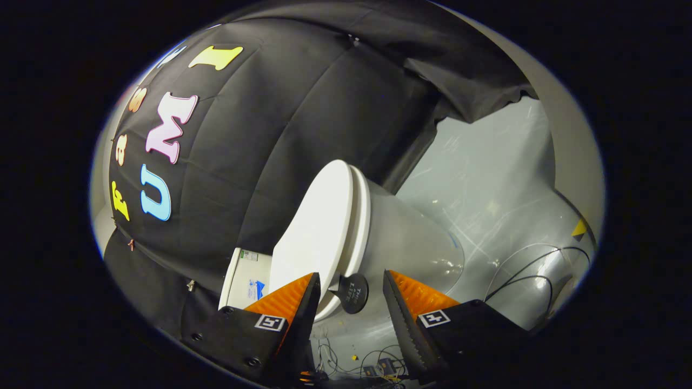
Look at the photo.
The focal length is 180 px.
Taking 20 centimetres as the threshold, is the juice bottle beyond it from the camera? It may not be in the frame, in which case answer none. none
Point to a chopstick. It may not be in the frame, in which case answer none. none
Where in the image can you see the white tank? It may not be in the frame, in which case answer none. (243, 278)
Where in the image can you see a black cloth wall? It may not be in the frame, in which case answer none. (260, 134)
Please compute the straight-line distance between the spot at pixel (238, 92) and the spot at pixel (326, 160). Around 50.9 centimetres.
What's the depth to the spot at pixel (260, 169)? Around 63.8 centimetres.
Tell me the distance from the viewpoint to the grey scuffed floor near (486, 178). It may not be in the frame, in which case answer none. Around 49.6 centimetres.
